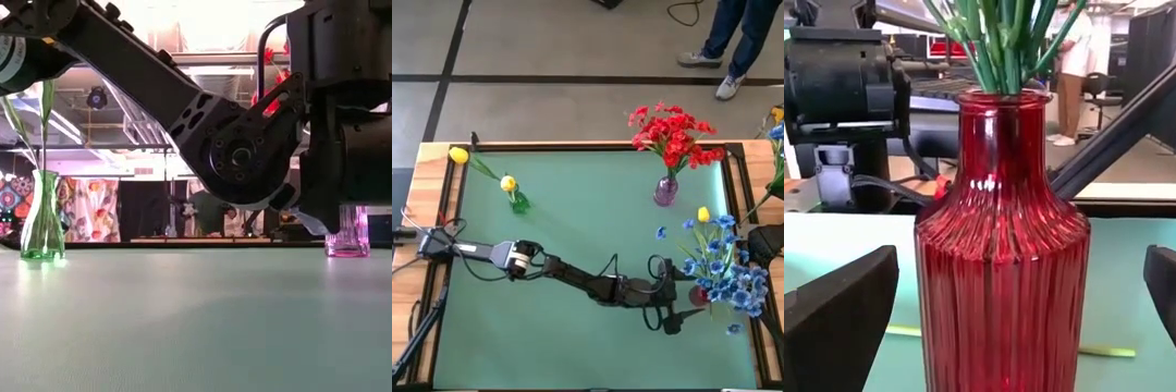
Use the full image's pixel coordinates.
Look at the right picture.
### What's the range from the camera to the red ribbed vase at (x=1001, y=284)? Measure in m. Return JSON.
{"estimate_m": 0.097}

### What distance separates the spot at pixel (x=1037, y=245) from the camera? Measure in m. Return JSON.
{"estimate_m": 0.098}

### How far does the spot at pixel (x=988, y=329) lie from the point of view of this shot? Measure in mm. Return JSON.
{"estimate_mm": 103}

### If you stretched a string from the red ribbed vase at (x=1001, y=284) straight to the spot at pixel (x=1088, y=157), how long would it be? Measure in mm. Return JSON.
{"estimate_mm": 172}

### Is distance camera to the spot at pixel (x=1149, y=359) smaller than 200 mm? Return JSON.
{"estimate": true}

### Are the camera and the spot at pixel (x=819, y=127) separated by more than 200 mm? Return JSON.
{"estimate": true}

